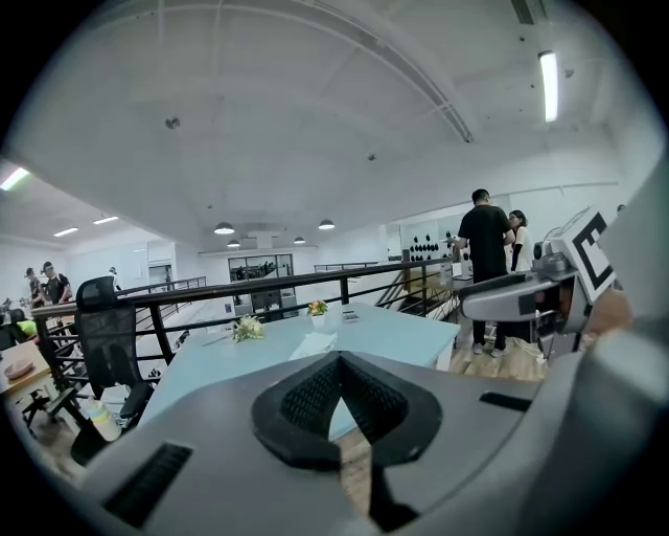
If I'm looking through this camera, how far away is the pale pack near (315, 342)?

0.54m

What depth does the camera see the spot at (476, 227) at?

1.22m

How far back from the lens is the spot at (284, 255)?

6.63m

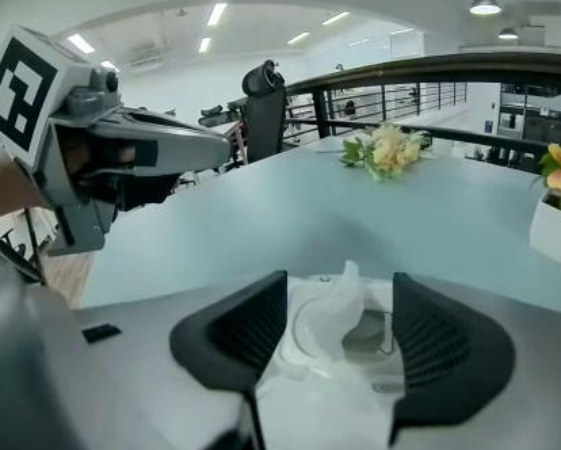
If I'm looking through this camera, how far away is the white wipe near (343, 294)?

0.14m

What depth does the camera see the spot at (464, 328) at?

0.04m

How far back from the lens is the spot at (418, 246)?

0.21m

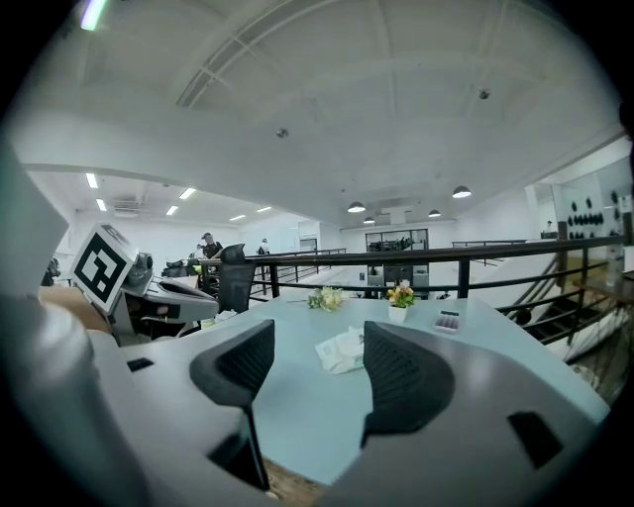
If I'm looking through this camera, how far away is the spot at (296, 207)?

4.32m

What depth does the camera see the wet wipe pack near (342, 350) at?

0.34m

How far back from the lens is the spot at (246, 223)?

6.40m

